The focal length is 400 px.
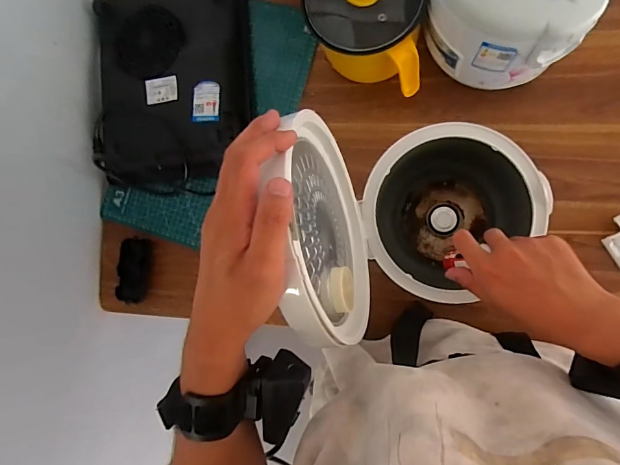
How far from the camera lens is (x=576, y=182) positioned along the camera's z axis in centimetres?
56.8

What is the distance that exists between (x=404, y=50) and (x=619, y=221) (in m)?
0.400

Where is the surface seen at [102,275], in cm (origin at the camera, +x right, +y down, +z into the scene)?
(-37.9, 7.7, 76.4)

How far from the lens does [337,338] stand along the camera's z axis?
0.301 metres

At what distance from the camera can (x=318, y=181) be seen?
0.370 m

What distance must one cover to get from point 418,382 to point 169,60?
25.28 inches

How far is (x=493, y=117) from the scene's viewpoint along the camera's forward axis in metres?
0.622

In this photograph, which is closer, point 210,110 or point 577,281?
point 577,281

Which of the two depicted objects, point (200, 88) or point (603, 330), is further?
point (200, 88)

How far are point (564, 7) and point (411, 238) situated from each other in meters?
0.320

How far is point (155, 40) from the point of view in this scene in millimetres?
681

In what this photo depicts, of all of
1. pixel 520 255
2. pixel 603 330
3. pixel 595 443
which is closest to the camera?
pixel 595 443

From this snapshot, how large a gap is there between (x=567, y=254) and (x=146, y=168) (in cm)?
63.1

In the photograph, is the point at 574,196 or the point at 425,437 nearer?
the point at 425,437

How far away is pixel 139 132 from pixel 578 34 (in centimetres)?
64.0

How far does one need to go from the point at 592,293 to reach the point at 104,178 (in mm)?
761

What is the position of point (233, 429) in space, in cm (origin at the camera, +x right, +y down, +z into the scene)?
(-5.4, 14.1, 29.2)

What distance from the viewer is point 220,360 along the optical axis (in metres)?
0.266

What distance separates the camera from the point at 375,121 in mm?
660

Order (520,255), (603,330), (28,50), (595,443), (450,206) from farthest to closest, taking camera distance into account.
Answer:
(28,50) → (450,206) → (520,255) → (603,330) → (595,443)

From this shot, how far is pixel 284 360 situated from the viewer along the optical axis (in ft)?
0.968

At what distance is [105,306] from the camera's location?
0.773m

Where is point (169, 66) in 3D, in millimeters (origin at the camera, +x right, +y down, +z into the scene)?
(-228, -273, 667)
